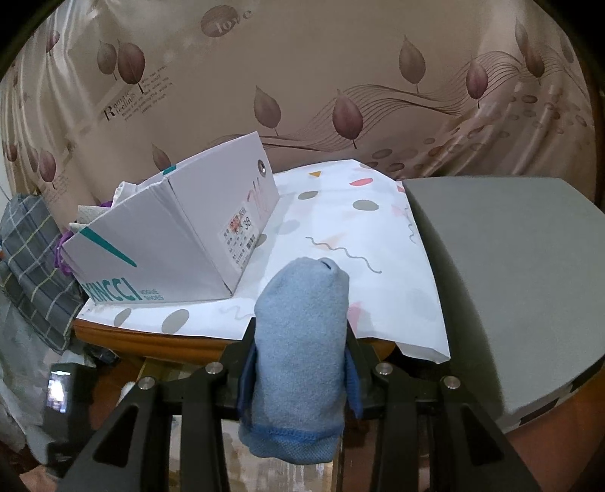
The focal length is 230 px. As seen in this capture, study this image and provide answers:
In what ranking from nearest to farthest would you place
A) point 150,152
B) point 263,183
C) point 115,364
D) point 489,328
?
point 489,328
point 263,183
point 150,152
point 115,364

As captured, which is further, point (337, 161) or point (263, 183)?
point (337, 161)

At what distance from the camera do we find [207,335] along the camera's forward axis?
0.529 ft

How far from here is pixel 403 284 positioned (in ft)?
0.555

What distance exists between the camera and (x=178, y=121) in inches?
15.53

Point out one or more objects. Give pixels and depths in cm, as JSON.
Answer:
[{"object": "rolled light blue garment", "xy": [298, 347], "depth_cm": 9.0}, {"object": "white shoe box", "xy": [170, 242], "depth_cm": 16.1}, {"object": "white patterned cloth", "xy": [340, 234], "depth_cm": 22.1}]

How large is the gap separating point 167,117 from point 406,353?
0.585 metres

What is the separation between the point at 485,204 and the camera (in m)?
0.249

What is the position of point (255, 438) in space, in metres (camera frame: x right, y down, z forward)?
(-0.018, 0.076, 0.077)

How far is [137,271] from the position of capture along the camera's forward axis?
0.615ft

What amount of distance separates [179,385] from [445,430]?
9.3 cm

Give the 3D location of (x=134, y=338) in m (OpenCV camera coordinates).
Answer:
(-0.171, 0.081, 0.188)

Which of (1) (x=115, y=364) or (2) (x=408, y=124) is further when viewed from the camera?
(1) (x=115, y=364)

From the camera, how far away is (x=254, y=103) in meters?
0.369

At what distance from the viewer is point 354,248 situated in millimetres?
197

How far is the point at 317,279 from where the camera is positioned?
0.351 ft

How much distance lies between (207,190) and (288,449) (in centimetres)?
18.5

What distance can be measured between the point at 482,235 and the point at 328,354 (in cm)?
24.3
